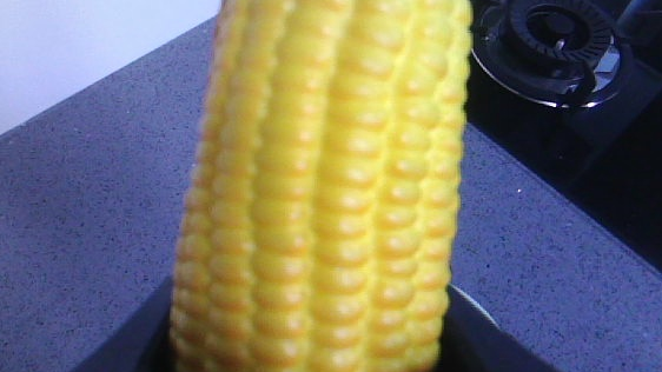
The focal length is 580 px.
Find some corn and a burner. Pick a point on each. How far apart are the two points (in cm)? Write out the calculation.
Corn: pixel (309, 305), depth ≈ 8.1 cm
Burner: pixel (544, 41), depth ≈ 61.0 cm
Offset across the image ≈ 29.5 cm
Depth offset = 61.0 - 8.1 = 52.9 cm
Straight-line distance = sqrt(offset across the image^2 + depth offset^2) = sqrt(29.5^2 + 52.9^2) = 60.6 cm
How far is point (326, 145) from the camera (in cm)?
8.2
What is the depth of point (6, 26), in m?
0.48
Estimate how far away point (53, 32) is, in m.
0.51
